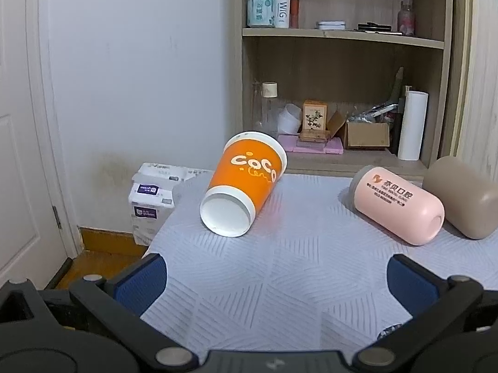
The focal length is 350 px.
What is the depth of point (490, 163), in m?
0.719
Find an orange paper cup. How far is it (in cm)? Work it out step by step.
Pixel: (251, 165)
Edges: (216, 168), (266, 199)
Size in the image = √((266 - 216)² + (199 - 168)²) = 59 px
True size ≈ 7.0 cm
Distance = focal length · true size / size in the image = 350 · 7.0 / 59 = 41.5 cm
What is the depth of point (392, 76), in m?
0.995
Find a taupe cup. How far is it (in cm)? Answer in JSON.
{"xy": [475, 202], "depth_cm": 35.5}
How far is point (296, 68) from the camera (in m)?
1.020
